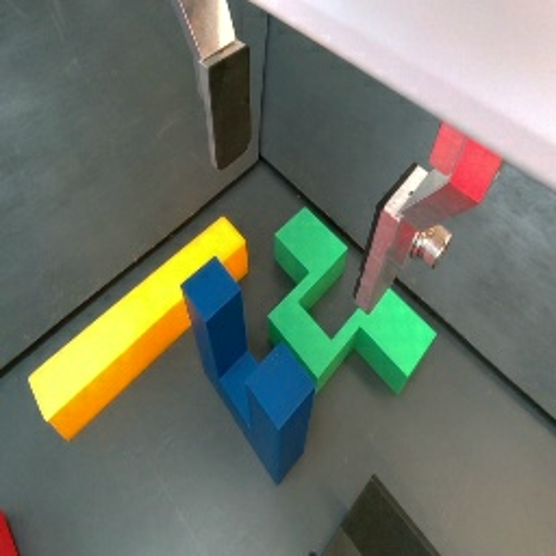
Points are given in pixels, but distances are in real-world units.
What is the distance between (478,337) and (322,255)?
154 millimetres

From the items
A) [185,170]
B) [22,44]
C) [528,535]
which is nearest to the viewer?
[528,535]

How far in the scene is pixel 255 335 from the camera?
327 mm

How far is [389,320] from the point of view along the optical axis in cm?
30.0

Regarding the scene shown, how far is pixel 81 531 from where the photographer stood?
0.251 meters

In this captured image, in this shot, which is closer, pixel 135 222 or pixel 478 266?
pixel 478 266

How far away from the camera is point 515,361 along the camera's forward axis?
11.61 inches

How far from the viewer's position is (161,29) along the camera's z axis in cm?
35.9

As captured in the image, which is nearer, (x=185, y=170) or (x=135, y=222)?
(x=135, y=222)

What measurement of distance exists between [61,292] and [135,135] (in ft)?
0.456

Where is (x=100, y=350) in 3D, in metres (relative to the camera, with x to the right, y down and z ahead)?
(-0.140, 0.043, 0.278)

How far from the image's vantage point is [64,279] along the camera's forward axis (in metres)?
0.325

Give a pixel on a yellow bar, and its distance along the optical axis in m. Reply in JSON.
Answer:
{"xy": [142, 326], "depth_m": 0.288}

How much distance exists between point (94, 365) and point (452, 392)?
0.306 m

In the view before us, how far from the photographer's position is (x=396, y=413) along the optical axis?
292mm

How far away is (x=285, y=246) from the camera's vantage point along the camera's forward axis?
34.0cm

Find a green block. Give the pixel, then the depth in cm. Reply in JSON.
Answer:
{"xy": [316, 337], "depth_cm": 29.2}

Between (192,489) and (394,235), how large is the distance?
0.745 feet

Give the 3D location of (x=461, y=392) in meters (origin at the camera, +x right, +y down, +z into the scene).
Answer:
(0.169, 0.075, 0.300)
